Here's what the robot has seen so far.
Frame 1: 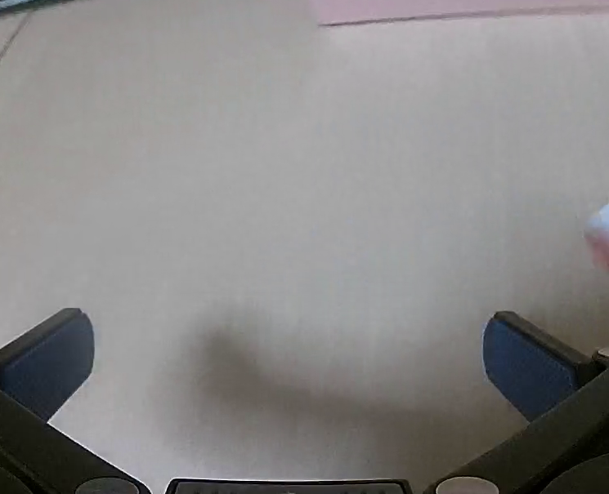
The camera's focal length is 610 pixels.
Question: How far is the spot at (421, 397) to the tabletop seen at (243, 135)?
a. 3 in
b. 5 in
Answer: b.

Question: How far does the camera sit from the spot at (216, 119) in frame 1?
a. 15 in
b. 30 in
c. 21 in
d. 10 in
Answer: d.

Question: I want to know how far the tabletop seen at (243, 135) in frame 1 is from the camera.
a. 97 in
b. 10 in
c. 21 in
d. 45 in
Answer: b.

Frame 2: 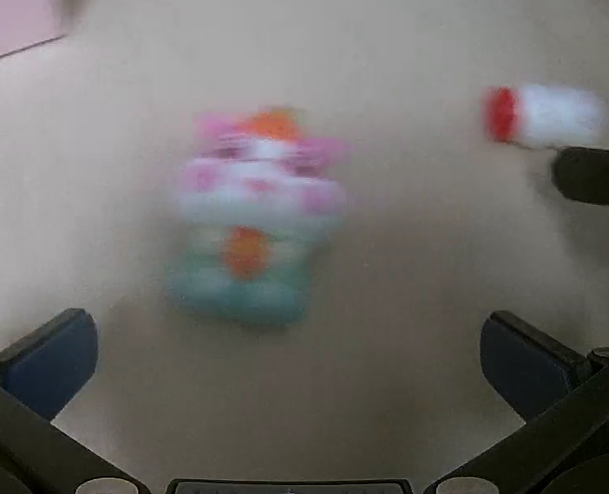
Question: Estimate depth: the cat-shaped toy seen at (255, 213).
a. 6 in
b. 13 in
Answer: a.

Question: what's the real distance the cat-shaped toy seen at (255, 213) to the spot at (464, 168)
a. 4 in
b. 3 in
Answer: a.

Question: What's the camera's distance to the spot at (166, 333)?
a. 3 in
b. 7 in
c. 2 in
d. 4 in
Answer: b.

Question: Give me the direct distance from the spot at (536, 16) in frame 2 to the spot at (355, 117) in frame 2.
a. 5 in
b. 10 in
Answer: a.

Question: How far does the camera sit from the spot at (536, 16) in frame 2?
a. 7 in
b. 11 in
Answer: b.

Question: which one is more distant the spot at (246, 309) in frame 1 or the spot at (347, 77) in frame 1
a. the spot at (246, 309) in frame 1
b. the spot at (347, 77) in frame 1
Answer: b.

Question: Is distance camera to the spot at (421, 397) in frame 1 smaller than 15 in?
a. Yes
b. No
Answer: a.

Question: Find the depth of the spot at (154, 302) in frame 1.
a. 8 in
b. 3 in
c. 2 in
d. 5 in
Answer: a.

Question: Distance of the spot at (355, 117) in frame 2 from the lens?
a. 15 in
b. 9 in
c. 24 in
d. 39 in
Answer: b.

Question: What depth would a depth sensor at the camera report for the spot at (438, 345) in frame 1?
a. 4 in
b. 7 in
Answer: b.

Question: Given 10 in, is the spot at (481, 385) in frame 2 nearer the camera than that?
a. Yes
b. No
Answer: a.

